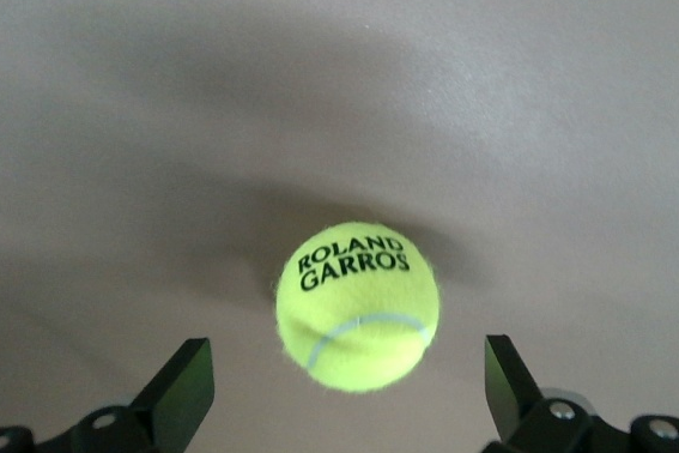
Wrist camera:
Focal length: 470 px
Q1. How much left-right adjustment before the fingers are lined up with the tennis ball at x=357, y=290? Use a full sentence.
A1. In the left-right direction, the tennis ball at x=357, y=290 is displaced from the claw by 0.3cm to the right.

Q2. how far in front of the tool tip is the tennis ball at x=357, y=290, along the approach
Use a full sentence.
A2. The along-axis distance from the fingertips to the tennis ball at x=357, y=290 works out to 0.7cm.

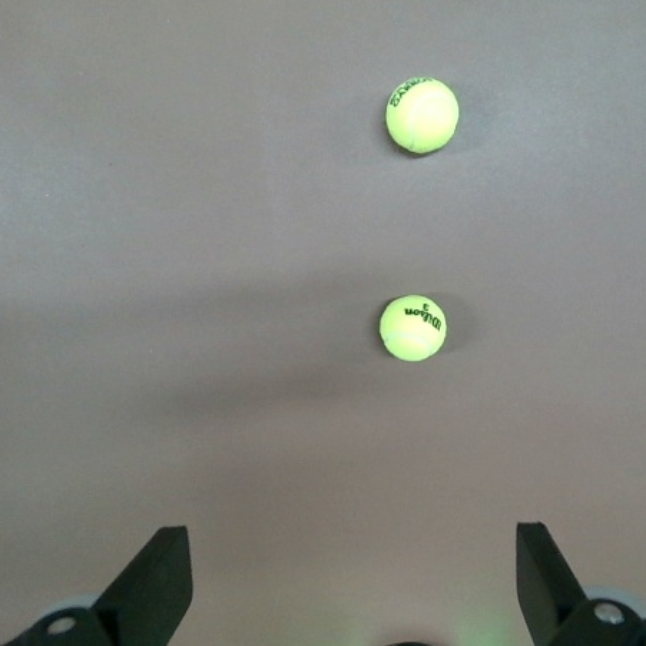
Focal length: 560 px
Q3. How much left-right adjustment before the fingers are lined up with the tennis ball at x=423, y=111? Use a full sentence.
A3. In the left-right direction, the tennis ball at x=423, y=111 is displaced from the claw by 4.4cm to the right.

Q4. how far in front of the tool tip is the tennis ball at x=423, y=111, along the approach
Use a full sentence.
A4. The along-axis distance from the fingertips to the tennis ball at x=423, y=111 works out to 36.2cm.

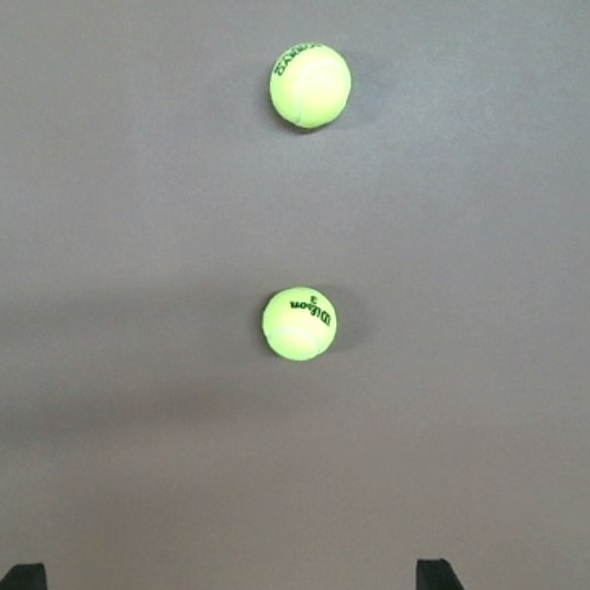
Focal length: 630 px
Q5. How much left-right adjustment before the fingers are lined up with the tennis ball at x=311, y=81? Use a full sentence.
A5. In the left-right direction, the tennis ball at x=311, y=81 is displaced from the claw by 4.5cm to the right.

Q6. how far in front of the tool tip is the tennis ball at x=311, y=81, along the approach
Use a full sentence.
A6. The along-axis distance from the fingertips to the tennis ball at x=311, y=81 works out to 37.1cm.

